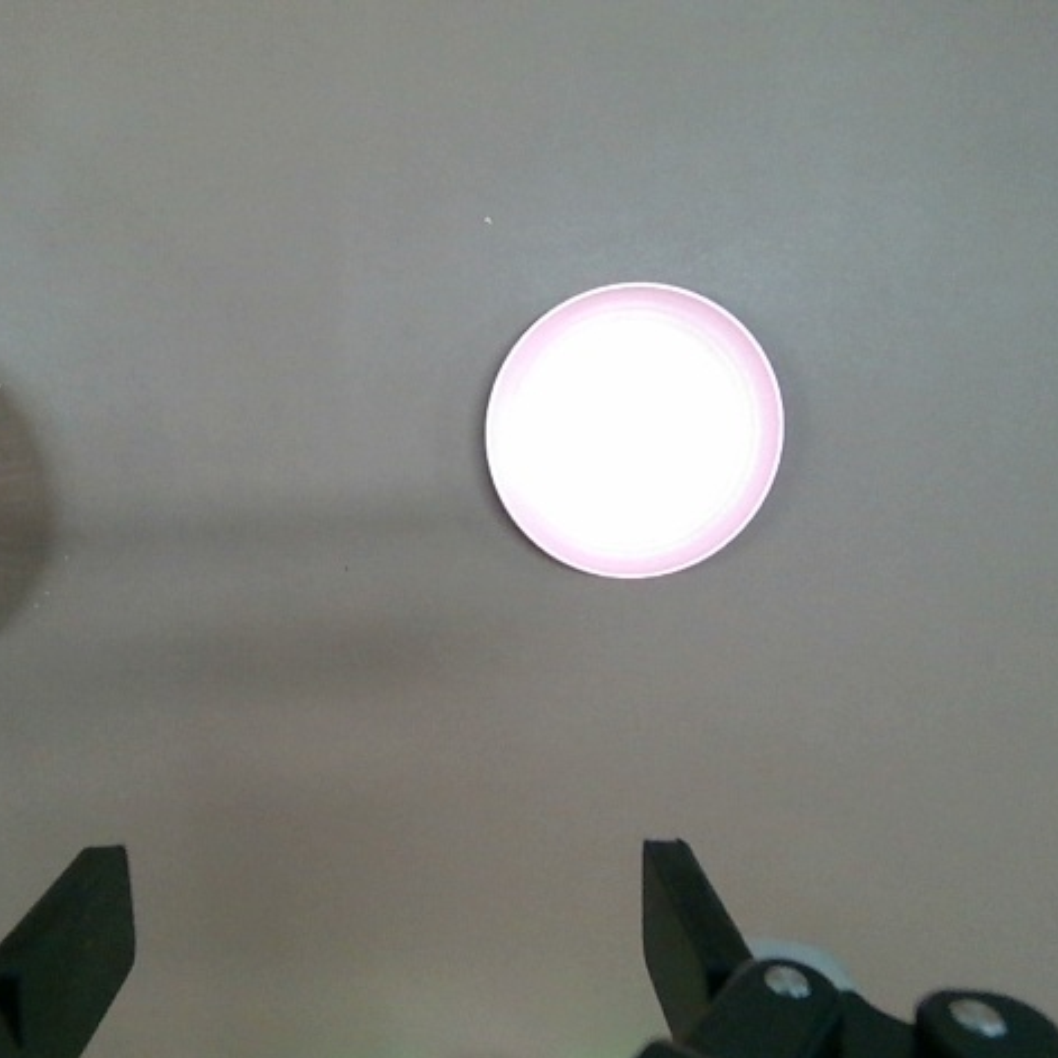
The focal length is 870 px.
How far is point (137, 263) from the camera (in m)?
0.607
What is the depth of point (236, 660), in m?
0.651
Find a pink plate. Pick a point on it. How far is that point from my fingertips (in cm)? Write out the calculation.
Where the fingertips would meet: at (387, 857), depth ≈ 16.4 cm
Pink plate: at (635, 404), depth ≈ 58.6 cm
Ahead = object depth − fingertip depth = 58.6 − 16.4 = 42.2 cm
Right of the fingertips ≈ 14.0 cm
Down from the fingertips ≈ -15.2 cm
Straight-line distance = √(ahead² + right² + down²) = √(42.2² + 14.0² + (-15.2)²) = 47.0 cm
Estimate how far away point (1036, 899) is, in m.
0.635
